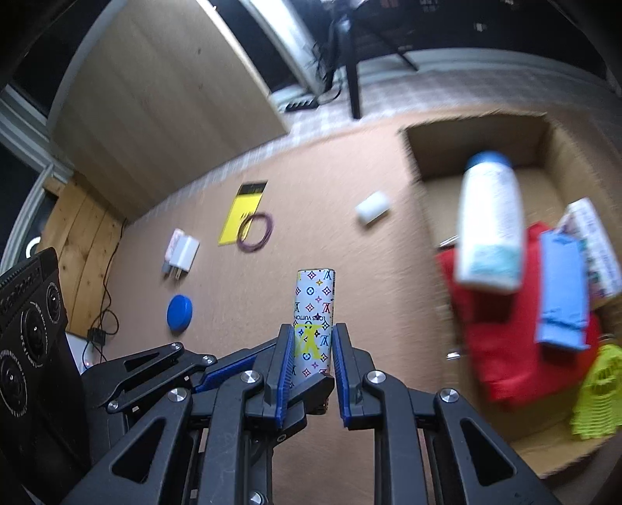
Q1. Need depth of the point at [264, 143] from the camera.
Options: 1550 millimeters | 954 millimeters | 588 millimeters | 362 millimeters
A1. 362 millimeters

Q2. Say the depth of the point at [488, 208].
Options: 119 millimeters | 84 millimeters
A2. 119 millimeters

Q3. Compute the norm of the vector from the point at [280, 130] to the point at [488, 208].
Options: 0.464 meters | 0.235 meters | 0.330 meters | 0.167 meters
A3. 0.330 meters

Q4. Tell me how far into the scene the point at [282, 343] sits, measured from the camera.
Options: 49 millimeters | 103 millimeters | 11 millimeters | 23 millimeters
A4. 103 millimeters

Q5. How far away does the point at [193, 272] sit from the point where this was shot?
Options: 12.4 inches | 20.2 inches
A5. 12.4 inches

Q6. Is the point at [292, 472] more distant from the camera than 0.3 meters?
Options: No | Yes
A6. No

